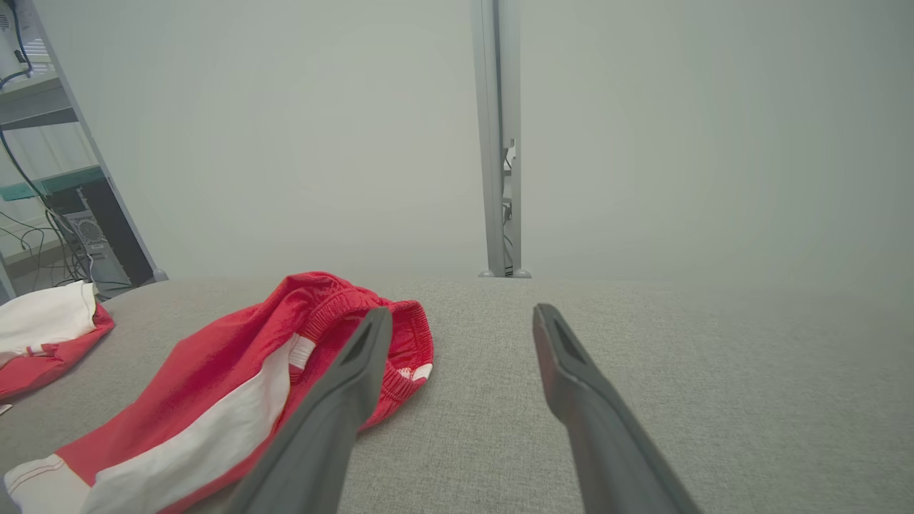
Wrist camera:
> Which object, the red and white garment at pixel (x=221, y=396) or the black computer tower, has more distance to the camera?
the black computer tower
